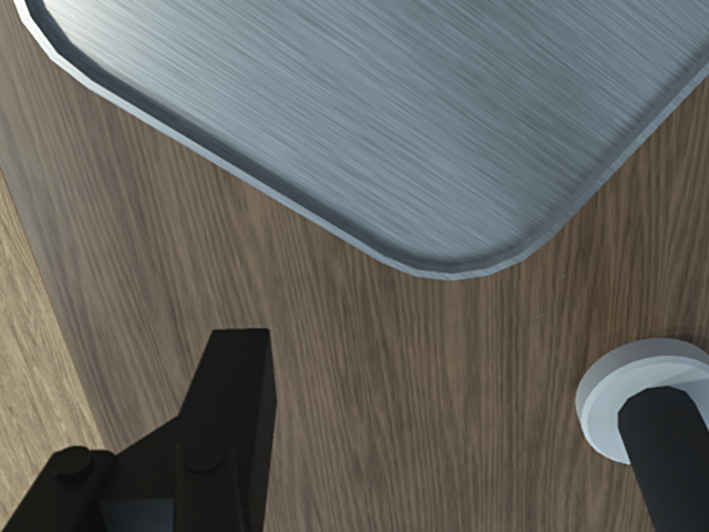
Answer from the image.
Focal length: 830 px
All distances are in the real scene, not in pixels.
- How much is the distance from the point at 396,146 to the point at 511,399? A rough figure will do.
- They're about 19 cm apart.
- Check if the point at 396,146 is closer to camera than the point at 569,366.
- yes
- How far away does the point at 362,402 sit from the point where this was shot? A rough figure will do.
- It's about 53 cm away.
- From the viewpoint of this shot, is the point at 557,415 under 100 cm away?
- yes
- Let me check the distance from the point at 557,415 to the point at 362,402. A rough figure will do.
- My estimate is 13 cm.
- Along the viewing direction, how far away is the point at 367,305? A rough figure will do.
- Its depth is about 49 cm.
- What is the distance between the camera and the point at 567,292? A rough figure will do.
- Roughly 49 cm.
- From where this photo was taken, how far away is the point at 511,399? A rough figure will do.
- It's roughly 53 cm from the lens.
